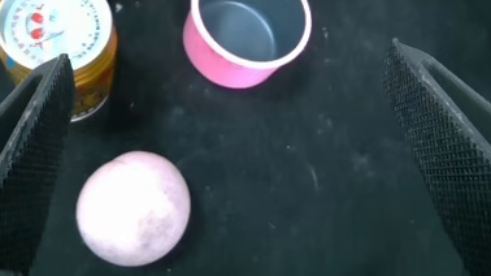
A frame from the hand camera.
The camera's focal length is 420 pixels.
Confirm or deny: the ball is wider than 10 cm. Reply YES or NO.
NO

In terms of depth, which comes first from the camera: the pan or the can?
The can, by the look of it.

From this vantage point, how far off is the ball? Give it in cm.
The ball sits about 23.8 cm away.

